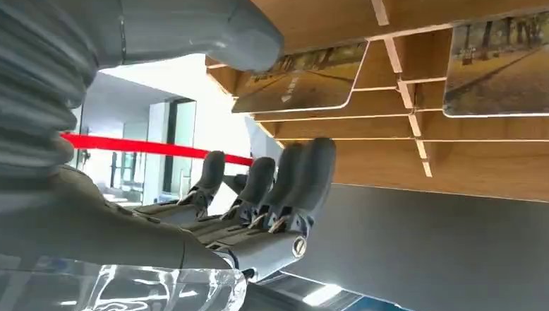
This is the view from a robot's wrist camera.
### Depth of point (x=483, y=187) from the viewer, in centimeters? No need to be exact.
19 cm.

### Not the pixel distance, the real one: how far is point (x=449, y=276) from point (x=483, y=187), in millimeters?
95 mm.

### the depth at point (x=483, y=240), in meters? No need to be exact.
0.24 m.

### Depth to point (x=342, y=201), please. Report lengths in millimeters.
315 mm.

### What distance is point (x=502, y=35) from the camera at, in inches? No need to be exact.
4 in.

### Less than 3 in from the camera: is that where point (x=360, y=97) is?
Nope.

